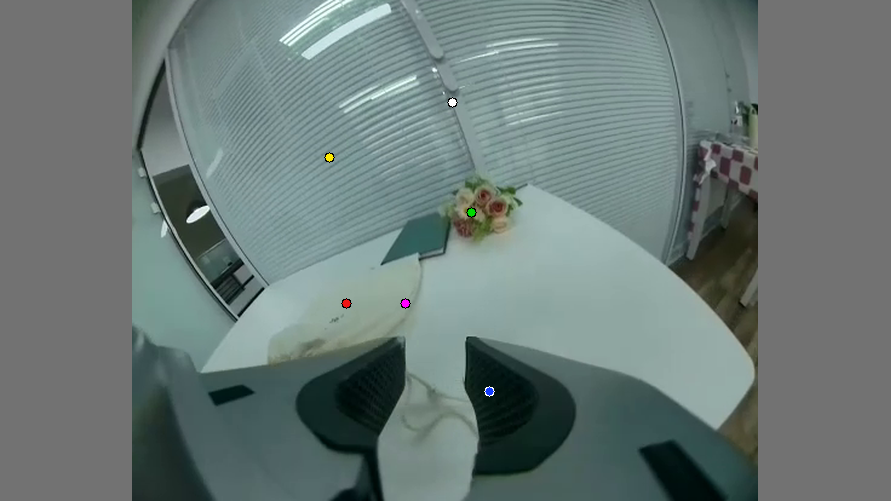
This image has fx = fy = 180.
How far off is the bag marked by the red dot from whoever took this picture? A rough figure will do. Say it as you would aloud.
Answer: Thirty-two centimetres
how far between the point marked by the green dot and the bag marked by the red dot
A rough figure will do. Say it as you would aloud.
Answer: Thirty centimetres
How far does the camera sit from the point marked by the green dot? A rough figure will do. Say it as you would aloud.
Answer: Thirty-four centimetres
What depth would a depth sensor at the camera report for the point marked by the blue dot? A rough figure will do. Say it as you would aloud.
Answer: Six centimetres
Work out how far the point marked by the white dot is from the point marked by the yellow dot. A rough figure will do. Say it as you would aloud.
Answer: Forty centimetres
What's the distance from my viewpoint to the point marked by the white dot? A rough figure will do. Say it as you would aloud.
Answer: Forty-one centimetres
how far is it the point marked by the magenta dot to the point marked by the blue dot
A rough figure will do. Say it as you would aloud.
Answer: Twenty-two centimetres
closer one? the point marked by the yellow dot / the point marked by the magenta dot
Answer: The point marked by the magenta dot
